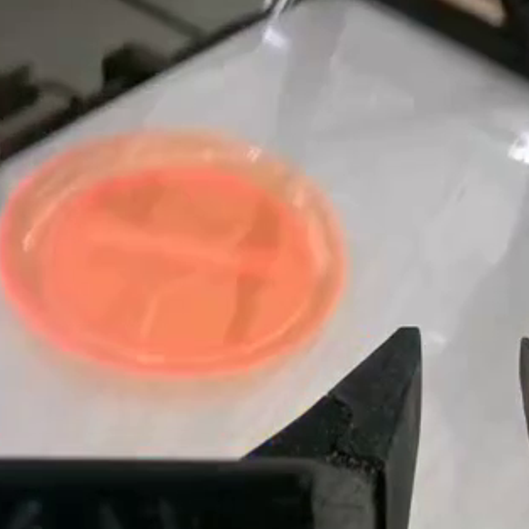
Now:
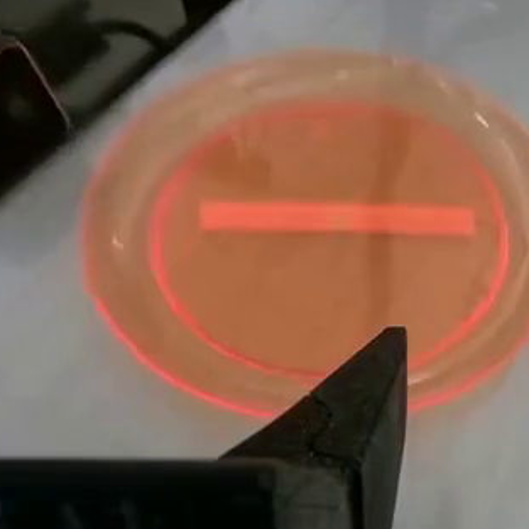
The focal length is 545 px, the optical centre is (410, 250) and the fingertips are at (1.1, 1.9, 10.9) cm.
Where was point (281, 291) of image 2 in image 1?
[145, 295]
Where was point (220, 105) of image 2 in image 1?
[121, 159]
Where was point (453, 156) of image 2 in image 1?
[279, 223]
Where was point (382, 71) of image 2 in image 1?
[245, 156]
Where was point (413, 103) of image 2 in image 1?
[260, 182]
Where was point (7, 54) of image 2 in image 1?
out of view
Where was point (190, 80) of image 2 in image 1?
[102, 135]
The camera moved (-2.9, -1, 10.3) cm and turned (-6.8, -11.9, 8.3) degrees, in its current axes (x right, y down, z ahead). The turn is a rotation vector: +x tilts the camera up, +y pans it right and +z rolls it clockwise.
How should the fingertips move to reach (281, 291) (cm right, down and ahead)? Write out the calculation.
In image 1: (145, 295)
Lens distortion: small
With the camera's turn undone = (145, 295) rotated by (6.8, 11.9, -8.3) degrees = (279, 256)
Disparity in y = 256 - 291 = -35 px
Pixels from centre = 256 - 250 = 6 px
Depth = (focal length · move down - pixels from centre · move ahead) / disparity = (545 · (-1) - 6 · 10.3) / (-35) = (-545 - 61.8) / (-35) = -606.8 / (-35) = 17.3 cm
Right of the camera = (x - centre x) · depth / focal length = (281 - 410) · 17.3 / 545 = -4.1 cm
Down from the camera = (y - centre y) · depth / focal length = (291 - 250) · 17.3 / 545 = 1.3 cm
From the fingertips = (right, down, depth) - fingertips = (-4.1, 1.3, 17.3) - (1.1, 1.9, 10.9) = (-5.2, -0.6, 6.4) cm
If I closed now, would that point be between the fingertips? no
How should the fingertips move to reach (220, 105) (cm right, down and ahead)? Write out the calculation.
In image 1: (121, 159)
Lens distortion: small
With the camera's turn undone = (121, 159) rotated by (6.8, 11.9, -8.3) degrees = (235, 134)
Disparity in y = 134 - 105 = 29 px
Pixels from centre = 134 - 250 = -116 px
Depth = (focal length · move down - pixels from centre · move ahead) / disparity = (545 · (-1) - (-116) · 10.3) / 29 = (-545 - (-1194.8)) / 29 = 649.8 / 29 = 22.4 cm
Right of the camera = (x - centre x) · depth / focal length = (220 - 410) · 22.4 / 545 = -7.8 cm
Down from the camera = (y - centre y) · depth / focal length = (105 - 250) · 22.4 / 545 = -6.0 cm
From the fingertips = (right, down, depth) - fingertips = (-7.8, -6.0, 22.4) - (1.1, 1.9, 10.9) = (-8.9, -7.9, 11.5) cm
If I closed now, would that point be between the fingertips? no
